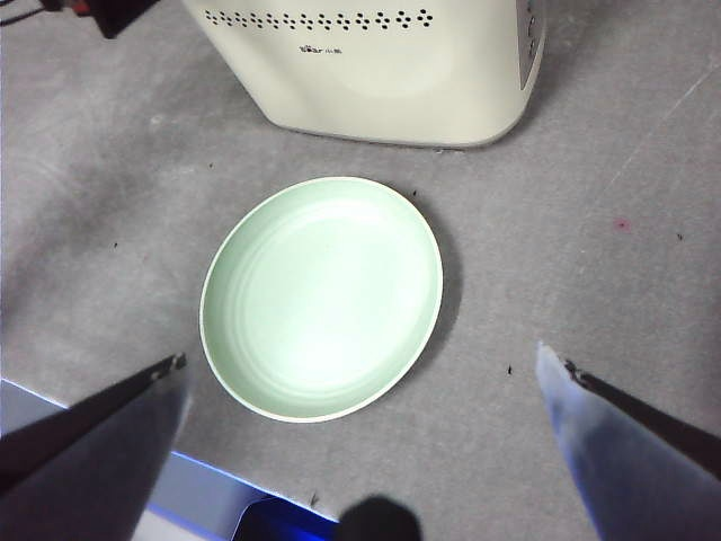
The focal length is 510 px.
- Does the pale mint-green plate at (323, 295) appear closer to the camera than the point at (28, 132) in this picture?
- yep
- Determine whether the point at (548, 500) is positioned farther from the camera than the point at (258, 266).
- nope
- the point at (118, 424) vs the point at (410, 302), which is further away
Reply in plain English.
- Measured from the camera, the farther of the point at (118, 424) and the point at (410, 302) is the point at (410, 302).
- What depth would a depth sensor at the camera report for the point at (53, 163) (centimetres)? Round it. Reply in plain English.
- The distance from the camera to the point at (53, 163) comes out to 58 centimeters.
